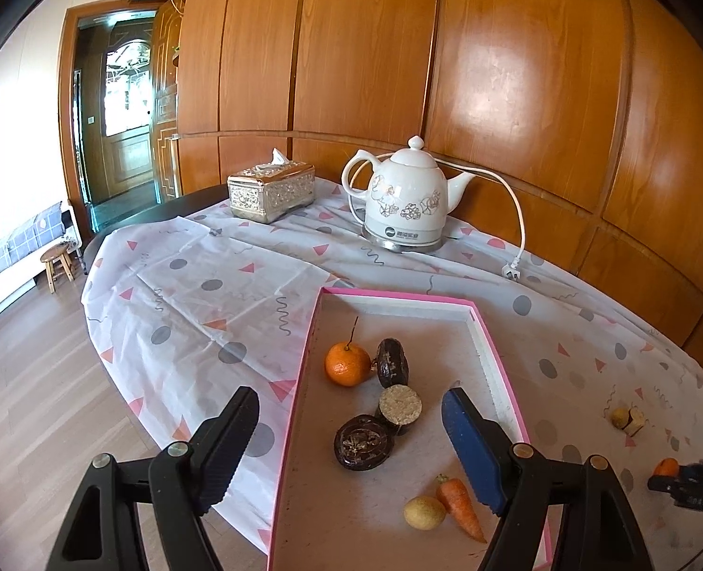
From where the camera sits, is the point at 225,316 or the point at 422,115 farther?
the point at 422,115

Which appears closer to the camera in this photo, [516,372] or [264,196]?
[516,372]

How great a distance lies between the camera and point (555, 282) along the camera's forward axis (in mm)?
465

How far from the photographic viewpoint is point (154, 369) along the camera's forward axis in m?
0.250

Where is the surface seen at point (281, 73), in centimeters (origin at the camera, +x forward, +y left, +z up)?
(64.0, 19.1, 60.4)

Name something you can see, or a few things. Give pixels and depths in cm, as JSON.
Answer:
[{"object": "pink tray", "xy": [446, 308], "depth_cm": 33.8}]

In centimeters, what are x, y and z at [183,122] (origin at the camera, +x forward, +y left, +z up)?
(98.9, 74.0, 75.1)

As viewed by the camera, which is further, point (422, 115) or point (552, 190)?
point (422, 115)

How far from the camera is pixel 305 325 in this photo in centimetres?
32.3

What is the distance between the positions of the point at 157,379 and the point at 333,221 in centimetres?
44.0

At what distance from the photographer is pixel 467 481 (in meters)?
0.178

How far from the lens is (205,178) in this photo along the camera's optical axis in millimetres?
1055

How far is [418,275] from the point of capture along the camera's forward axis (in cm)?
40.8

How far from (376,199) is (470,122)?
0.263 m

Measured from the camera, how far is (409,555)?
128mm

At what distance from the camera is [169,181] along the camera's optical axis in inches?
77.71

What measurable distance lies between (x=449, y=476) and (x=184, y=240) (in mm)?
558

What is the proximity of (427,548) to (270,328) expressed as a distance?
26.5cm
